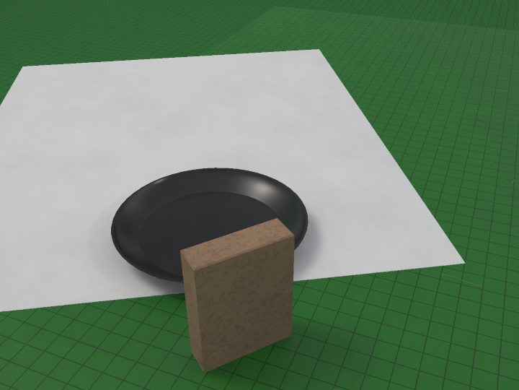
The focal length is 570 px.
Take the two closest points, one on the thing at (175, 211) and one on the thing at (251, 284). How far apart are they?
0.027 m
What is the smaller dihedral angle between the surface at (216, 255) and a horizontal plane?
0 degrees
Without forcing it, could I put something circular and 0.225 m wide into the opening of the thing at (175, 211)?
no
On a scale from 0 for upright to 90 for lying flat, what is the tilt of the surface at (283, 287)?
0 degrees
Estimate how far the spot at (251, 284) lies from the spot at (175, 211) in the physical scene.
0.163 m
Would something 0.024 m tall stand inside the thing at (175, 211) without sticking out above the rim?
no
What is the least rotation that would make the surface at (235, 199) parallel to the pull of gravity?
90 degrees
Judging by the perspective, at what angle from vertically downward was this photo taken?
57 degrees
